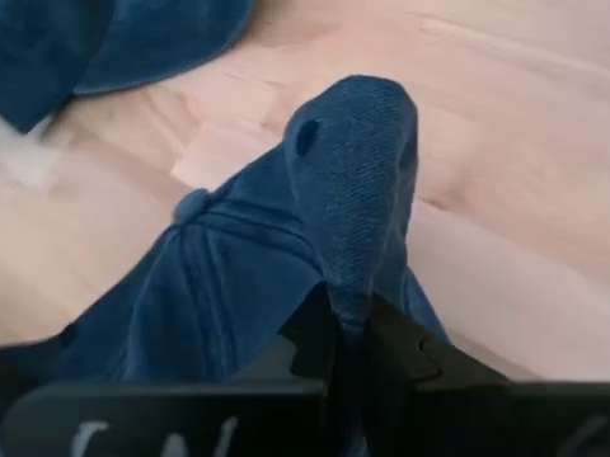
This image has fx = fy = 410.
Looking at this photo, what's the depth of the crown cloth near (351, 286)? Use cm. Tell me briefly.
Maybe 9.0 centimeters.
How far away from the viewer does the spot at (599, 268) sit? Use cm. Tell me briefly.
Approximately 16.4 centimeters.
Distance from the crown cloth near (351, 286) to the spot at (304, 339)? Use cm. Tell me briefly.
~2.2 centimeters
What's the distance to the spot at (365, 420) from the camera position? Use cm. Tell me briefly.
Roughly 8.6 centimeters from the viewpoint.
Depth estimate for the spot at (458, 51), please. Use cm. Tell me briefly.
Depth: 20.6 centimeters.
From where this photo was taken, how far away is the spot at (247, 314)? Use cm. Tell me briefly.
That's 13.2 centimeters.
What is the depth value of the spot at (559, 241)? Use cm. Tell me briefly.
Roughly 17.1 centimeters.
